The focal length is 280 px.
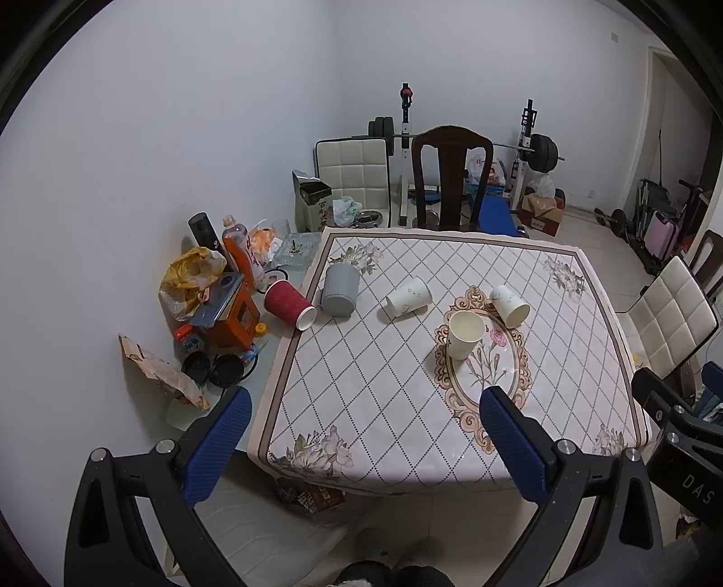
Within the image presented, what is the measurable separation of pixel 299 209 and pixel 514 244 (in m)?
0.977

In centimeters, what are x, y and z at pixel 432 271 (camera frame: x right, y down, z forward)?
(18.7, -9.4, 73.1)

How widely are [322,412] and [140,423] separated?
1.437 ft

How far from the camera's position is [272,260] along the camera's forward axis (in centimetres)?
78.5

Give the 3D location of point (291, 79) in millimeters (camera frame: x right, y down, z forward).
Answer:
(-335, -1060, 943)

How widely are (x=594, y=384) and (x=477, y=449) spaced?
343 millimetres

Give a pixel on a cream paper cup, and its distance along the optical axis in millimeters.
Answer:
[464,334], 501 millimeters

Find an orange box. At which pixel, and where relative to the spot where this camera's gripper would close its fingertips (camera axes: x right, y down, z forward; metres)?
(228, 316), offset (-0.282, -0.013, 0.405)

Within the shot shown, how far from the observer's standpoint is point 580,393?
0.456 meters

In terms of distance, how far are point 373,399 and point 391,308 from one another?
0.211 m

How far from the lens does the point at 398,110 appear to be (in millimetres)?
1894

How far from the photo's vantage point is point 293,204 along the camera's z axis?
4.033 ft

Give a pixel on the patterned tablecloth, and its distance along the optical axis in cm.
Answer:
(375,389), 53.1 cm

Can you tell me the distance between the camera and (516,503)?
2.745 ft

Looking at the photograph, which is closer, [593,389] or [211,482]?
[211,482]

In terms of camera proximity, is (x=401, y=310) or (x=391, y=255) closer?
(x=401, y=310)

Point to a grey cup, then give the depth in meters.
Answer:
(340,296), 0.601 meters

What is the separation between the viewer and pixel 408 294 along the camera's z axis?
607 millimetres

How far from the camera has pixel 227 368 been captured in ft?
1.885

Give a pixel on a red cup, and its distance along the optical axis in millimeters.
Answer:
(288,305), 603 millimeters

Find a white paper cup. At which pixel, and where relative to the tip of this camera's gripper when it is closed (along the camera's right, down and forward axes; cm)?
[408,298], offset (9.9, -5.2, 47.5)

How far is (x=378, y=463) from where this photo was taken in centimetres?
43.3

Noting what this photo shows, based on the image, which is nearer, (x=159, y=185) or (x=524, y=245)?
(x=159, y=185)
